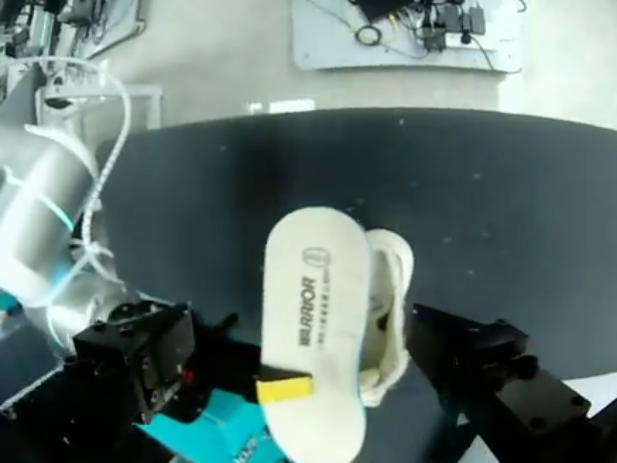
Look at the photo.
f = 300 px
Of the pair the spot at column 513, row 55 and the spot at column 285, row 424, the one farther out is the spot at column 513, row 55.
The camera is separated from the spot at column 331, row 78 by 37.7in.
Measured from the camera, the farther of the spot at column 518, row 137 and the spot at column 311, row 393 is the spot at column 518, row 137.
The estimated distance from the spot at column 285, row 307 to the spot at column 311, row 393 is 2.9in.
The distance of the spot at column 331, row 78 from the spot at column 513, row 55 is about 25.5in.
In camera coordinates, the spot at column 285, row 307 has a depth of 7.4in.
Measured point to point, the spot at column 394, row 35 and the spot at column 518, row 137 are 29.3in apart.
